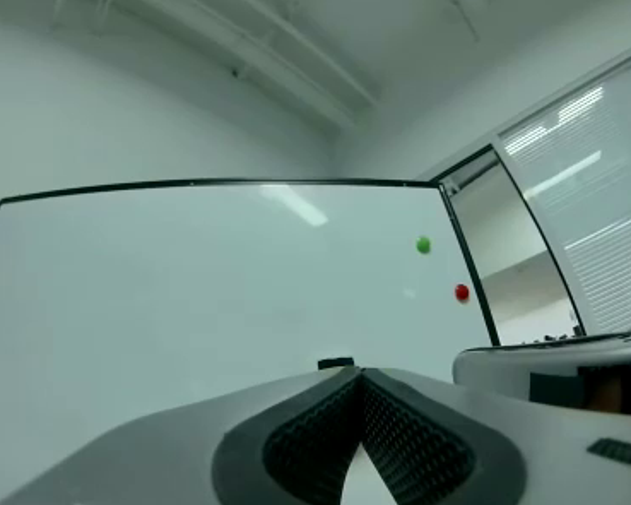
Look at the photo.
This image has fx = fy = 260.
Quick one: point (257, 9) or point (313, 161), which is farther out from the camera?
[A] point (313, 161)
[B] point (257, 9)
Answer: A
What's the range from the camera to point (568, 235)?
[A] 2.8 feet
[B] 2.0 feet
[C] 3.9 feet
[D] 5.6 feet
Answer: A
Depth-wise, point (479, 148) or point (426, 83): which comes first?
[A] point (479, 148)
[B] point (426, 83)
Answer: A
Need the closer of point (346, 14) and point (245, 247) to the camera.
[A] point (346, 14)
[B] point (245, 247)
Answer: B
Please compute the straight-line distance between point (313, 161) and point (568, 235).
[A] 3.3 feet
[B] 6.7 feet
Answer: B
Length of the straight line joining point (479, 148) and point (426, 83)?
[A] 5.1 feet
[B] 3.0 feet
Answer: B
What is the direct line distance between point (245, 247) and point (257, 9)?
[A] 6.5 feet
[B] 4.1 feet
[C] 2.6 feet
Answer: A
